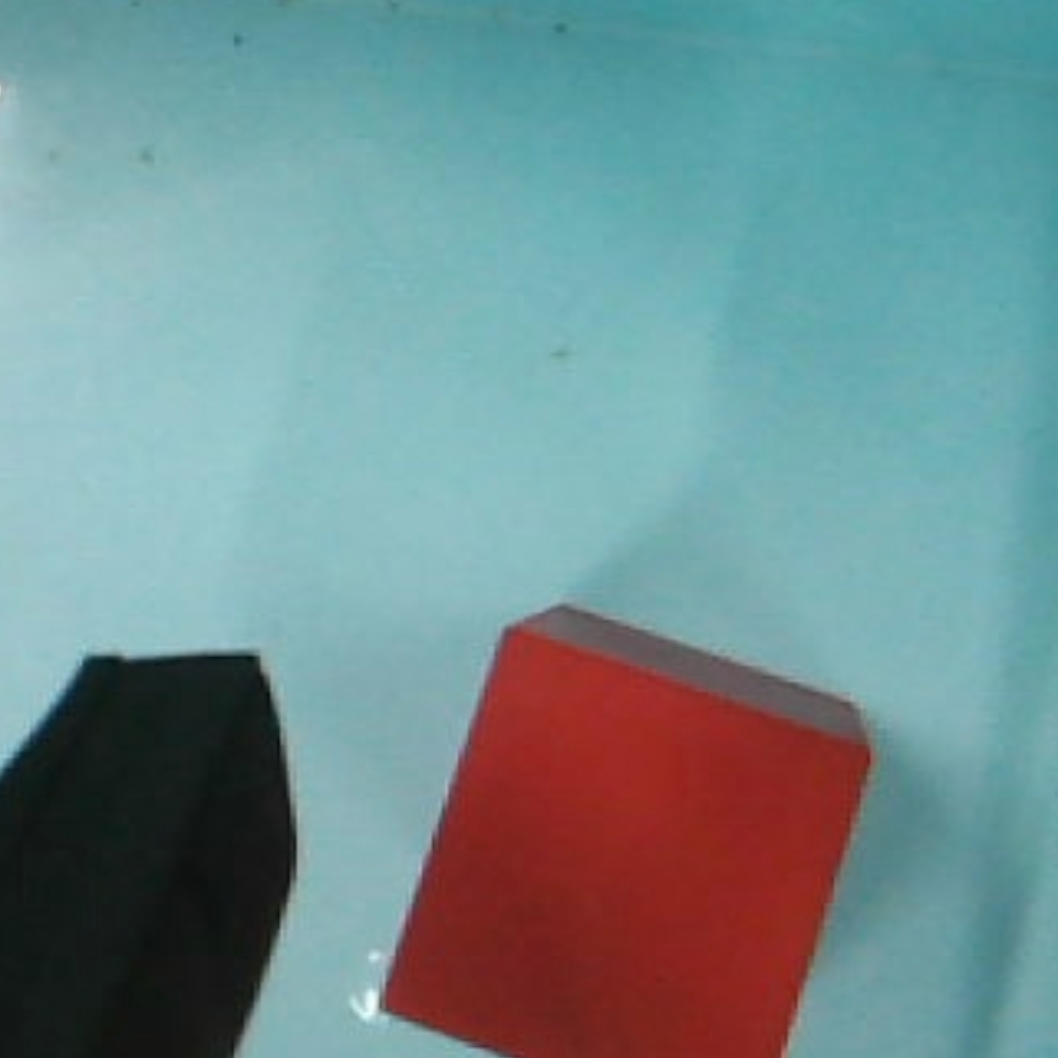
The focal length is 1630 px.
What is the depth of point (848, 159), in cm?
19.4
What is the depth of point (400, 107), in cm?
19.9
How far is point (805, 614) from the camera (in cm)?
18.8
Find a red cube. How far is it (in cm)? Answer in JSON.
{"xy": [627, 878], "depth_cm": 15.0}
